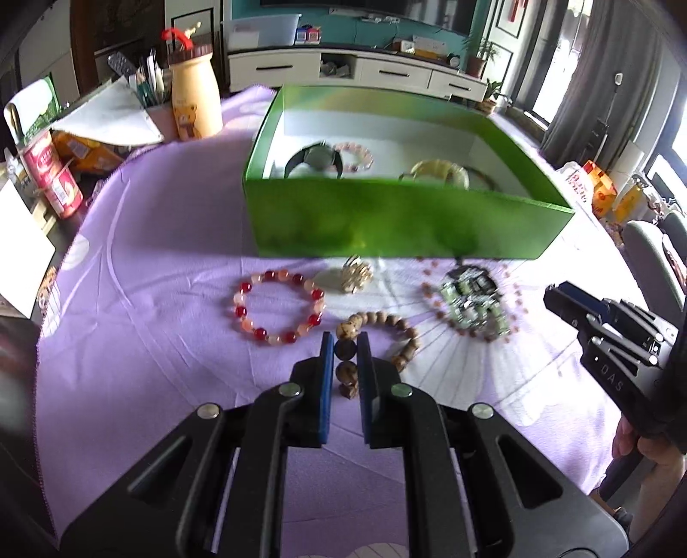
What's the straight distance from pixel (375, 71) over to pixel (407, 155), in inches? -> 67.0 in
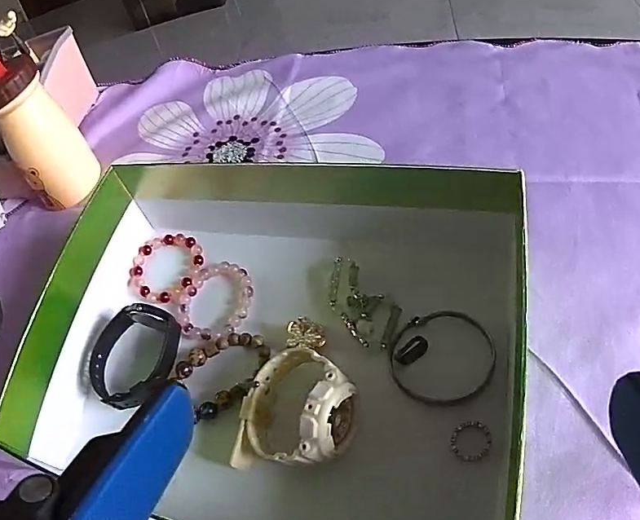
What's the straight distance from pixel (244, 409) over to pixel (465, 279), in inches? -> 6.0 in
